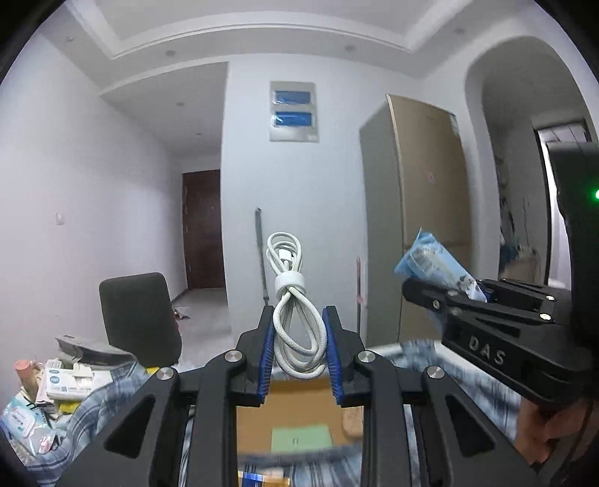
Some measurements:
[request] Hey, which is nearer the camera, the spot at <183, 263> or the spot at <355, 327>? Tell me briefly.
[reply] Should be the spot at <355, 327>.
[request] Hey, which is nearer the camera, the spot at <385, 188> or the spot at <274, 260>? Tell me briefly.
[reply] Should be the spot at <274, 260>.
[request] Hey, which is nearer the camera, the spot at <474, 157> or the spot at <373, 61>? Tell me briefly.
[reply] Should be the spot at <474, 157>.
[request] I want to know how far the spot at <179, 343> is from the camera. Report lengths in feet. Tell me briefly.
[reply] Close to 3.6 ft.
[request] How much is the distance from the spot at <474, 157> to the spot at <355, 327>, in feet? Tell me briefly.
[reply] approx 5.1 ft
[request] If you measured straight from the spot at <183, 263> to the spot at <385, 188> with a ruler, what would you get, in feet? Tell me briefly.
[reply] Looks like 12.1 ft.
